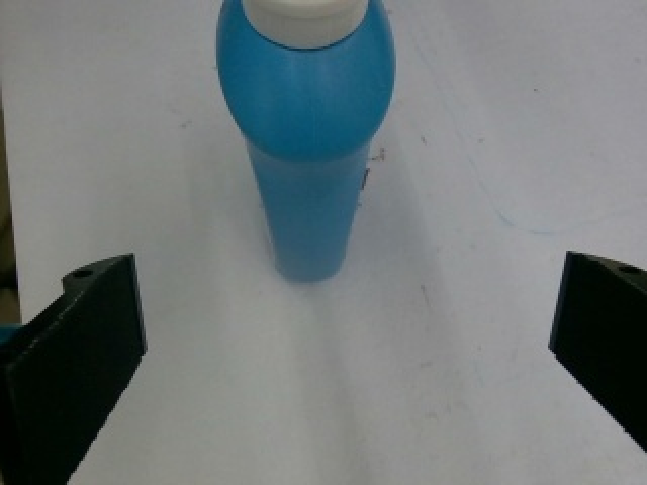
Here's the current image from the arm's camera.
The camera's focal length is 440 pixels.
What's the distance from my viewpoint to the bottle at 306,152?
Answer: The camera sees the bottle at 306,152 at a depth of 4.9 inches.
What distance separates pixel 419,445 from the camera?
Answer: The distance from the camera to pixel 419,445 is 9.6 inches.
Camera-to-pixel 635,336 range?
Answer: The range from the camera to pixel 635,336 is 3.1 inches.
how far is it pixel 387,154 to the bottle at 306,152
Answer: A string stretched from pixel 387,154 to the bottle at 306,152 would measure 7.2 inches.
